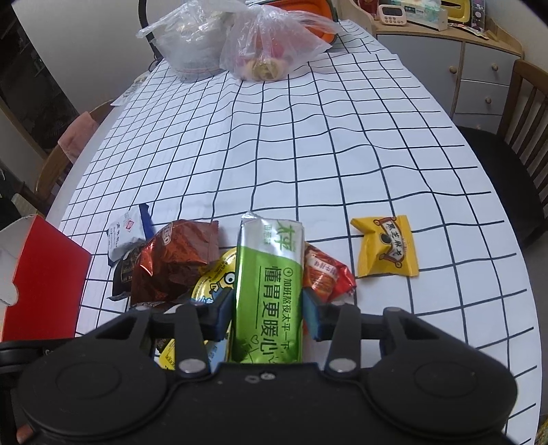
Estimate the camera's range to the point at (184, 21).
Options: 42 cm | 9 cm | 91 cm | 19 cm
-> 42 cm
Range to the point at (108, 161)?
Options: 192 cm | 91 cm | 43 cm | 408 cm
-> 43 cm
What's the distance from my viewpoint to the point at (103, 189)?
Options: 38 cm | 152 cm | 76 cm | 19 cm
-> 38 cm
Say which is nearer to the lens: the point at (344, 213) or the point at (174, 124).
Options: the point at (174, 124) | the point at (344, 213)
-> the point at (344, 213)
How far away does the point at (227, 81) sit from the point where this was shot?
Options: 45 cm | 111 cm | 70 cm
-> 45 cm
